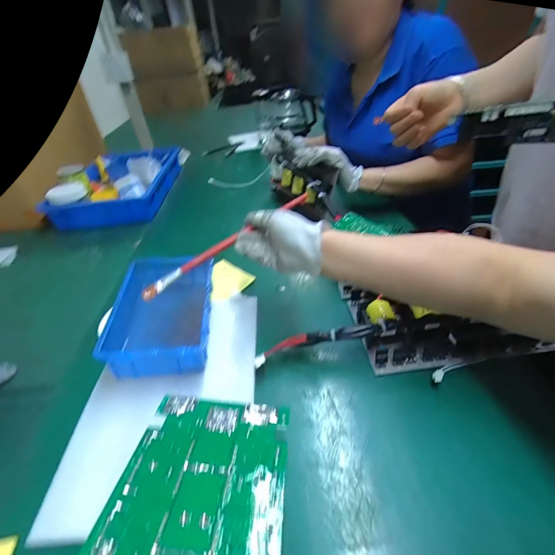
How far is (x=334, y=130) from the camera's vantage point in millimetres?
804

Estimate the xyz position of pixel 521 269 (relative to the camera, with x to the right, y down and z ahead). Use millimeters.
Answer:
(232, -8, 289)

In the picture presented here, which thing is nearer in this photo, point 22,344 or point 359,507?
point 359,507

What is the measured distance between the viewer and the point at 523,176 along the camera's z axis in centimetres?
35.9

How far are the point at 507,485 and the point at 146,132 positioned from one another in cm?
150.2

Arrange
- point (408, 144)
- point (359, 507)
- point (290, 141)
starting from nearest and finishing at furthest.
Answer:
point (359, 507)
point (408, 144)
point (290, 141)

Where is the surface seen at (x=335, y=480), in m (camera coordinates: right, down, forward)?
(0.060, 0.211, 0.317)

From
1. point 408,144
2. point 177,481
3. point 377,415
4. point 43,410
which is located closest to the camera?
point 177,481

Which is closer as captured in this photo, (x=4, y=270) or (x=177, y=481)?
(x=177, y=481)

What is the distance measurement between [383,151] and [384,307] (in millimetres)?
447

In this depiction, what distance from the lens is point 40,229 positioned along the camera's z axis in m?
0.867

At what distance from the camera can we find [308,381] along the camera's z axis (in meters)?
0.409

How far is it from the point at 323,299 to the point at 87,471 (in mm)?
392

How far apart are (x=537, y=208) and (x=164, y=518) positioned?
20.11 inches

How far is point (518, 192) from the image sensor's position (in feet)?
1.272

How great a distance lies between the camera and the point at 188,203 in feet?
2.963

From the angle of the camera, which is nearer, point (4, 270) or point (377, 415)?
point (377, 415)

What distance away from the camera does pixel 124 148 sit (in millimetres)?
1307

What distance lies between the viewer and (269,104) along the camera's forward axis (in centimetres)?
123.5

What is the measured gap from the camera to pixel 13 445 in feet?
1.236

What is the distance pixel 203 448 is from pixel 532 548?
0.985 ft

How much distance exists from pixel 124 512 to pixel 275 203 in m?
0.805

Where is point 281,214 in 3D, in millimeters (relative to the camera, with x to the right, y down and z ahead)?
(5, -83, 399)
